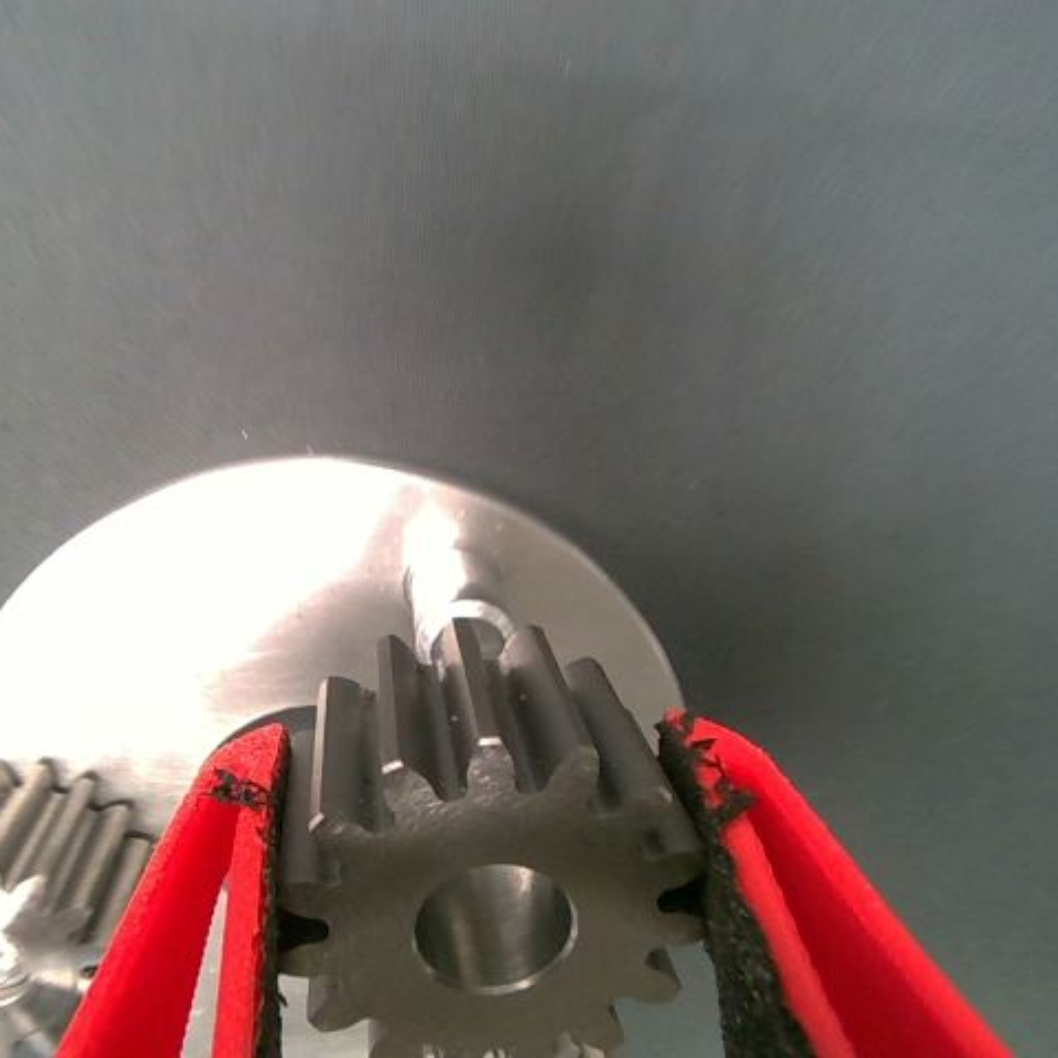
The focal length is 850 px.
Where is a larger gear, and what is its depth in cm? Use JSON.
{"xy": [490, 838], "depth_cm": 7.6}
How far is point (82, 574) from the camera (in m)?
0.14
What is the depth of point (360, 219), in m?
0.13
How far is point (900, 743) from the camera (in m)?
0.17
